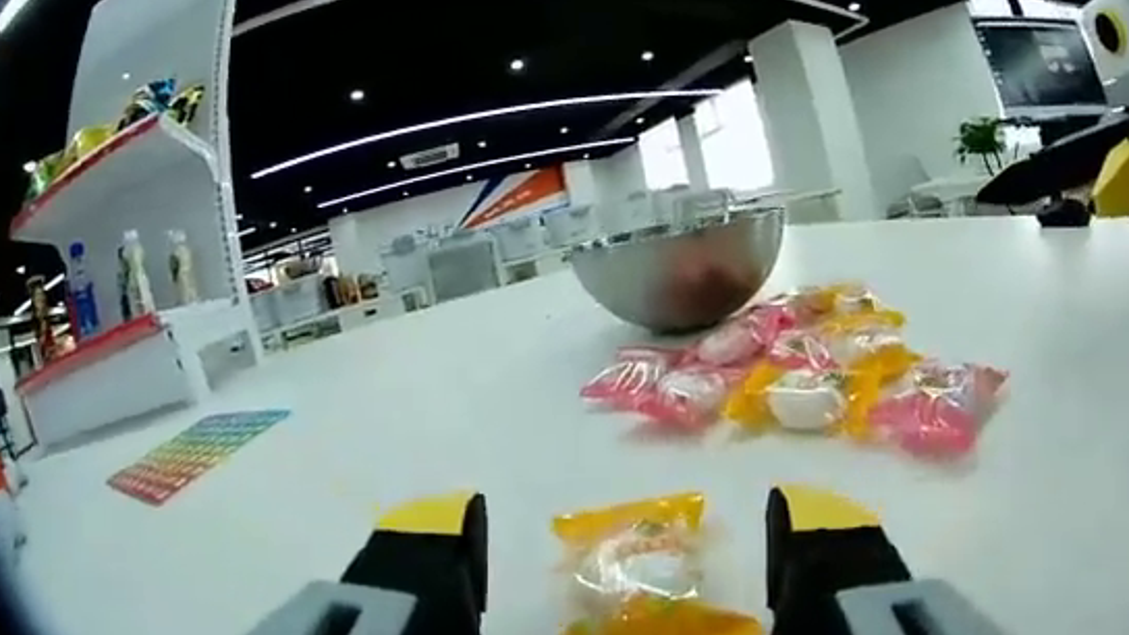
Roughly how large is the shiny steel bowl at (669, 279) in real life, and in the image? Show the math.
Real size ~ 14.7 cm
Edges: (593, 294), (774, 258)
Apparent size = sqrt((774 - 593)**2 + (294 - 258)**2) = 185 px
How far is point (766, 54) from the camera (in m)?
4.09
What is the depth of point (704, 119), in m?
5.80
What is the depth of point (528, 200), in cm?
587.9
